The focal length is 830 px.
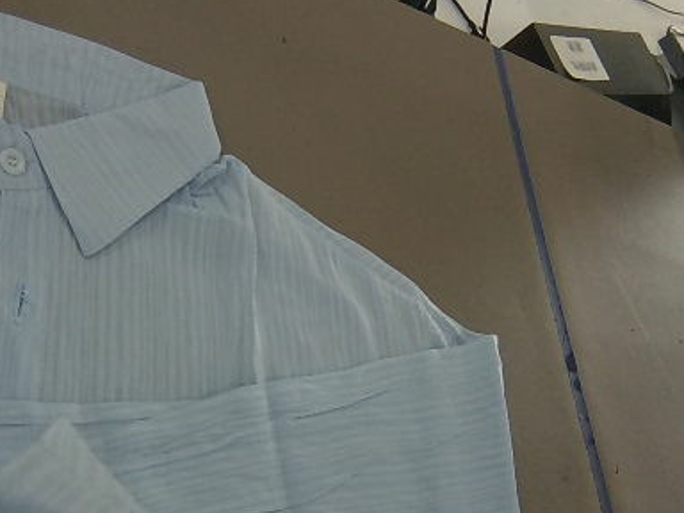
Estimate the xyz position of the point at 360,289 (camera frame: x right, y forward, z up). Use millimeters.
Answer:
(10, 469, -19)

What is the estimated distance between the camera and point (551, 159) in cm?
66.5

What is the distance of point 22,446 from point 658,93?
32.64 inches

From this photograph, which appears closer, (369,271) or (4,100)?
(4,100)

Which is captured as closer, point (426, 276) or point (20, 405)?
point (20, 405)

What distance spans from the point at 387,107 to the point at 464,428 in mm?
219

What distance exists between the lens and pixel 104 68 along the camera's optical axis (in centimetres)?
42.0

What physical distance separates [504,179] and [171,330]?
0.32 metres

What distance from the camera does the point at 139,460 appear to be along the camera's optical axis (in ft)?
1.11

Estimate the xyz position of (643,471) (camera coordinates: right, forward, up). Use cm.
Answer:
(20.5, 56.9, -14.7)

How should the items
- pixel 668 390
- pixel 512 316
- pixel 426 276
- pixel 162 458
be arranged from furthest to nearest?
pixel 668 390 > pixel 512 316 > pixel 426 276 > pixel 162 458

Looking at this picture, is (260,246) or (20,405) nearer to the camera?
(20,405)

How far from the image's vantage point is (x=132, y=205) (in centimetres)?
39.3

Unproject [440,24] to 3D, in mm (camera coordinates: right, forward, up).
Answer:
(73, 644, 174)

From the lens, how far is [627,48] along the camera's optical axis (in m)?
0.94

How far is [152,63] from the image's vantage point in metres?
0.44

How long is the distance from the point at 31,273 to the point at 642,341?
467 mm

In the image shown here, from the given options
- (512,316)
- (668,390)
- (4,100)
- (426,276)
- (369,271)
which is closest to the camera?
(4,100)

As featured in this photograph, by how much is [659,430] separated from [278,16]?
1.280ft

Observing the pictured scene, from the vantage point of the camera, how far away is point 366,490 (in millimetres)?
410

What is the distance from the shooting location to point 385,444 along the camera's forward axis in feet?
1.42

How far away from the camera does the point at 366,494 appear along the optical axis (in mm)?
409

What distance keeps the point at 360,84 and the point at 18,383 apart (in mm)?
315
